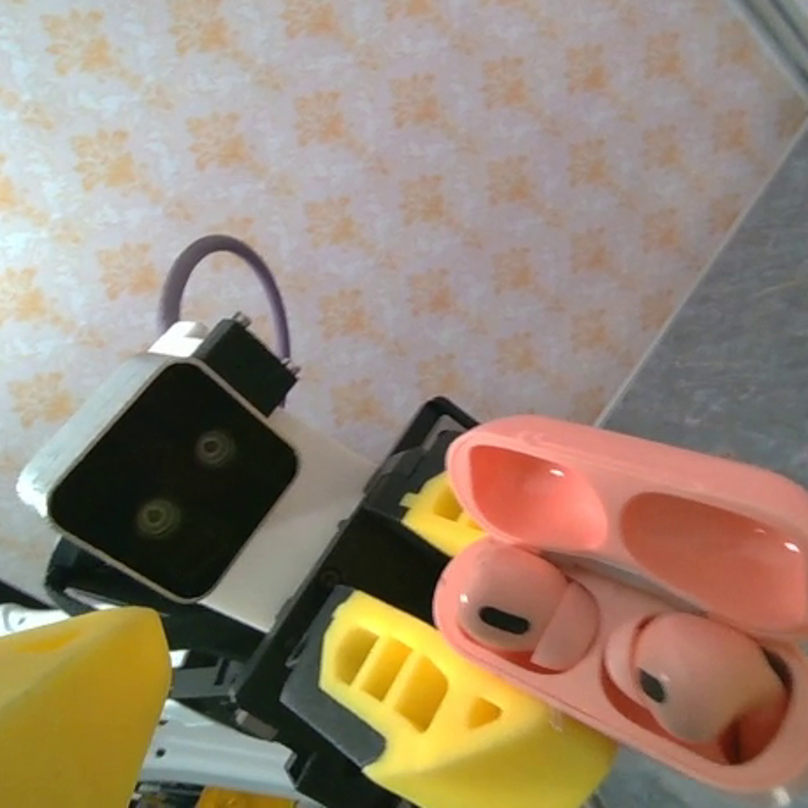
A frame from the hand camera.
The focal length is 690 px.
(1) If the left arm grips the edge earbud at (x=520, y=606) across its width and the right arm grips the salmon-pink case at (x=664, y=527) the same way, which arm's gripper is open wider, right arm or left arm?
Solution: right arm
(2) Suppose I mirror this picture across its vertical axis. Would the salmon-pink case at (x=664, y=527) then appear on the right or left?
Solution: left
